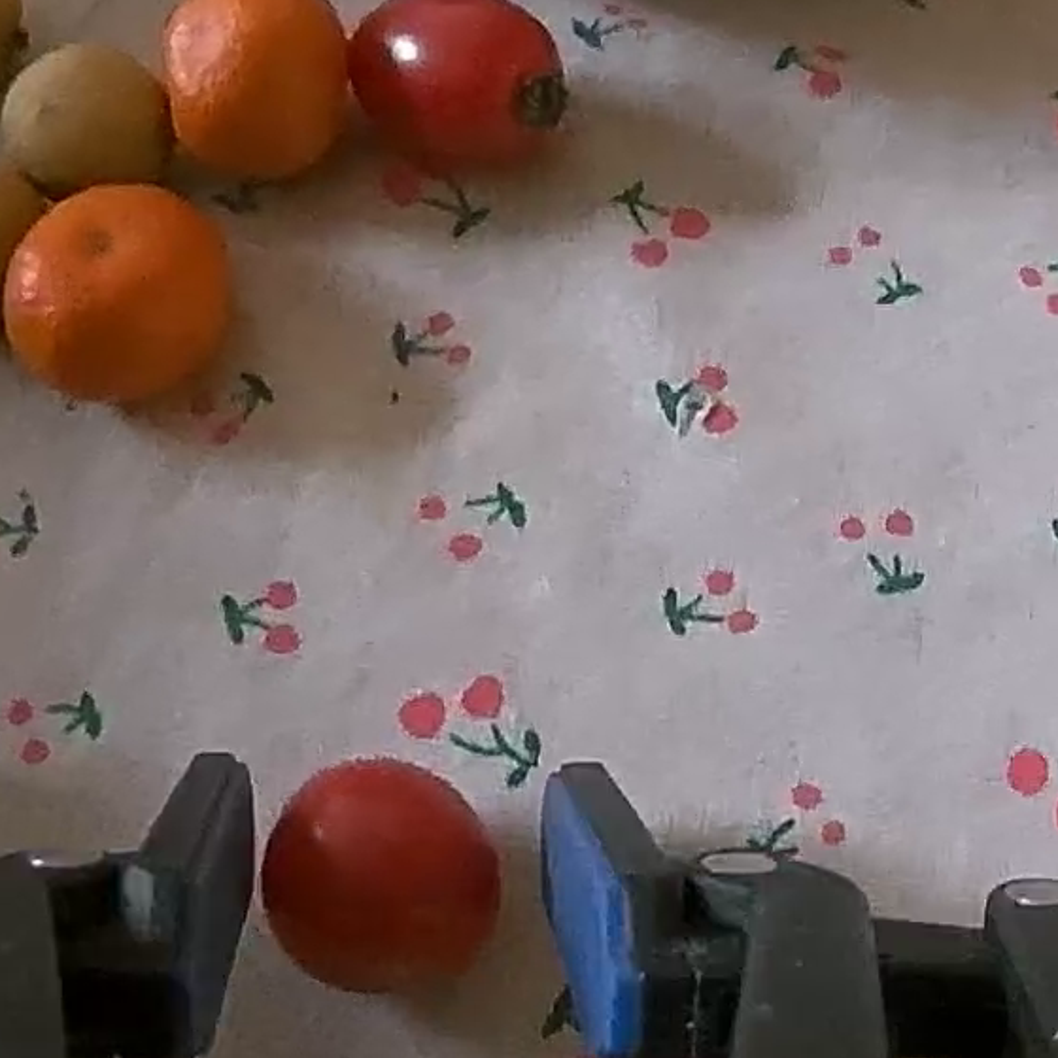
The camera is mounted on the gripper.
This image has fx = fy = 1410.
[request] If the orange near <121, 274> drifted to the right in the image and the red tomato near <384, 881> didn't move, would the two get closer horizontally?
[reply] yes
[request] If this photo were flipped top-to-bottom, would the red tomato near <384, 881> be to the right or left of the orange near <121, 274>?
[reply] right
[request] If the photo were read like a map with north at the top, which of the red tomato near <384, 881> or the orange near <121, 274> would be further north?
[reply] the orange
[request] If something moved straight from the lens to each object at the same pace, which trip, to the red tomato near <384, 881> or the orange near <121, 274>, would be quicker?
[reply] the red tomato
